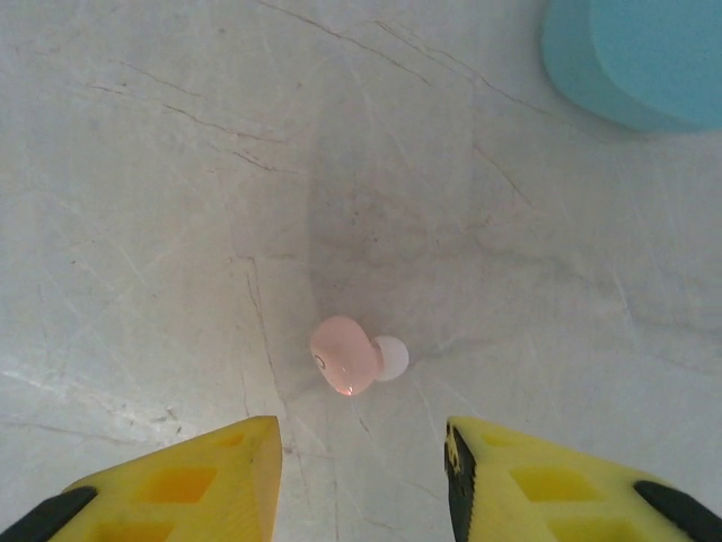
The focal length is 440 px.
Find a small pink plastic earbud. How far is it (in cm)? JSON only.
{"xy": [352, 360], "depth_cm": 12.6}
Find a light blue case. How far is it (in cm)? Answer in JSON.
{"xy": [635, 61], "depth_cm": 10.0}
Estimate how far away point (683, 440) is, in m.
0.158
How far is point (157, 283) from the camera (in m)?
0.114
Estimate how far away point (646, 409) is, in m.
0.152
